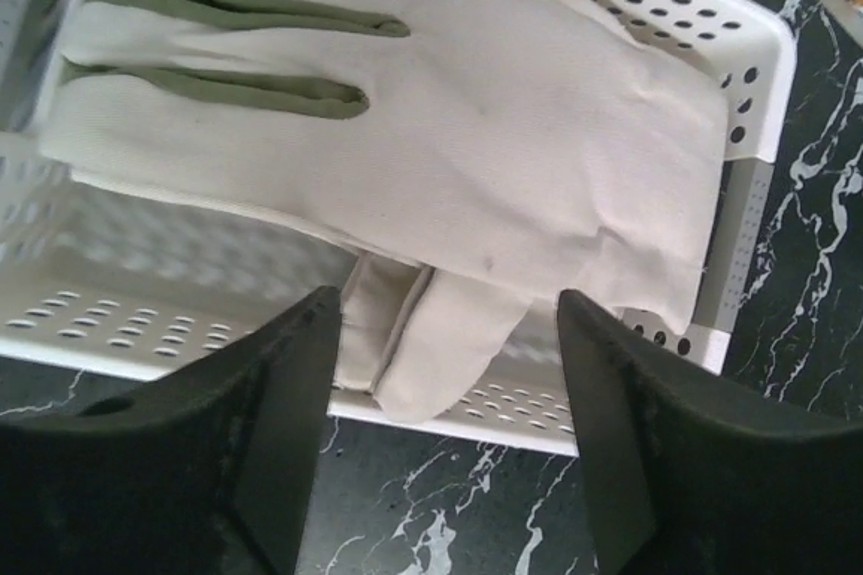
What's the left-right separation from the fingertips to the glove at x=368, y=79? Left by 2.9 centimetres.
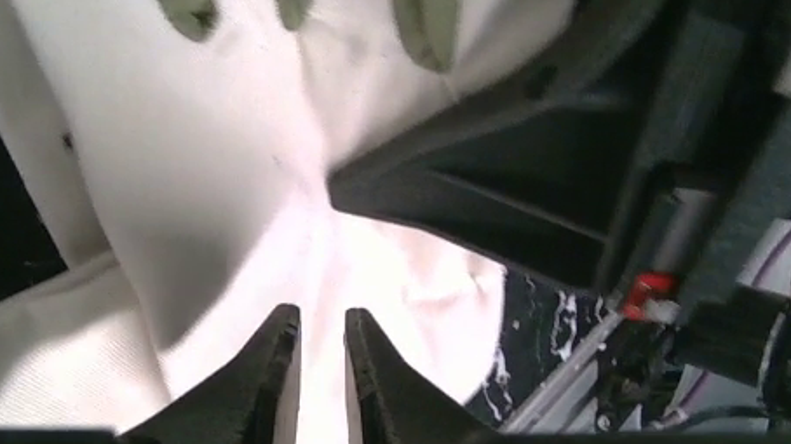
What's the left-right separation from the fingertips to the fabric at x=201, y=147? Left by 2.8 centimetres.
